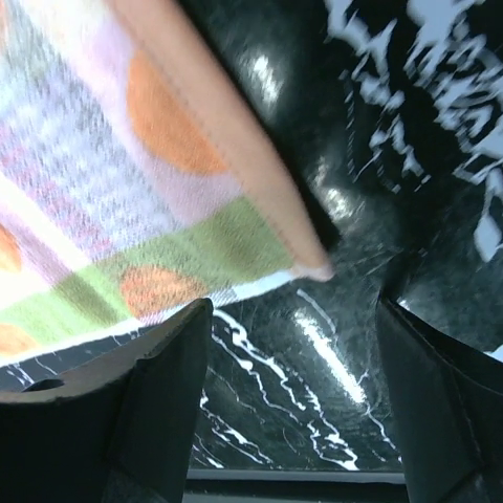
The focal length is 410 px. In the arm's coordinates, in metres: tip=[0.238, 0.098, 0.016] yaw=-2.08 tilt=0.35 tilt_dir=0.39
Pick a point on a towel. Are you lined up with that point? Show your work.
Towel: at (127, 191)
Going straight down, the gripper lands at: (300, 291)
Error right in the image ≈ -0.061 m
Error up in the image ≈ 0.038 m
Image right, in the arm's axes = (cos(yaw), sin(yaw)) = (cos(-2.08), sin(-2.08)) = (-0.487, -0.873)
Image up, in the arm's axes = (-sin(yaw), cos(yaw)) = (0.873, -0.487)
Move = error right × image right + error up × image up = -0.061 × (-0.487, -0.873) + 0.038 × (0.873, -0.487) = (0.063, 0.035) m
Goal = tip + move = (0.238, 0.098) + (0.063, 0.035) = (0.301, 0.133) m
Distance to move = √(0.063² + 0.035²) = 0.072 m
Lined up (within 0.02 m)? 0.072 ≥ 0.02, so no
